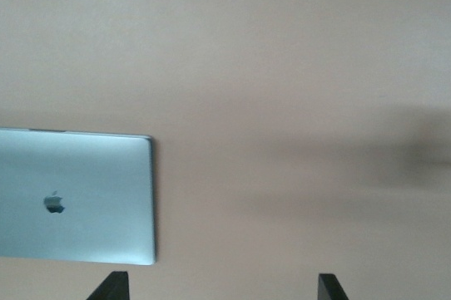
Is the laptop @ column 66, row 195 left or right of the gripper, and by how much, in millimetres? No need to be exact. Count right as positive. -261
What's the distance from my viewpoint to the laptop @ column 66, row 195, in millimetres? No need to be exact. 487
